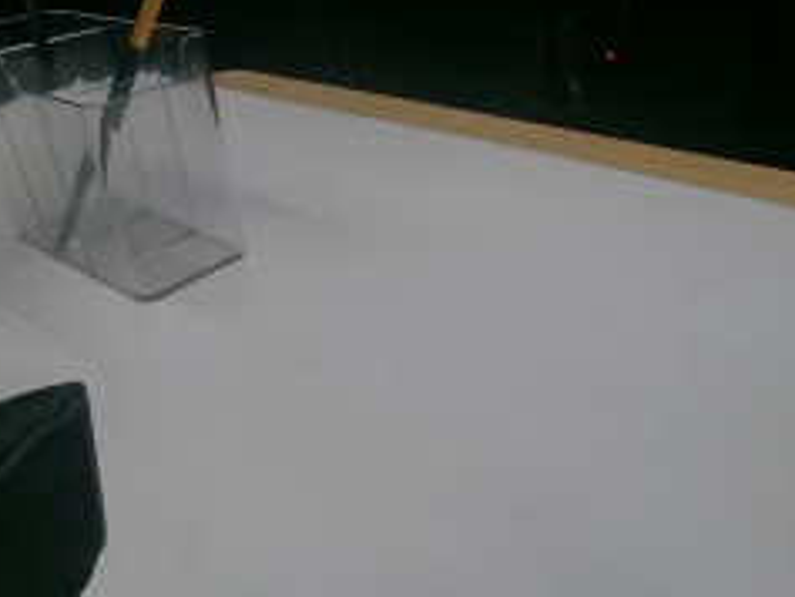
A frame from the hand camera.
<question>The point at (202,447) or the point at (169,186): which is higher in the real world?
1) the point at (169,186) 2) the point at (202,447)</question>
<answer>1)</answer>
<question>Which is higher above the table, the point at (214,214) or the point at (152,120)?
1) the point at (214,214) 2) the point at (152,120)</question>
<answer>2)</answer>
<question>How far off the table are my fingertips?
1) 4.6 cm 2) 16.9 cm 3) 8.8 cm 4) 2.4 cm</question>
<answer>3)</answer>
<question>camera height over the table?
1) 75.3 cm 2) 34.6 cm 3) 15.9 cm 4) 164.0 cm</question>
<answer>3)</answer>
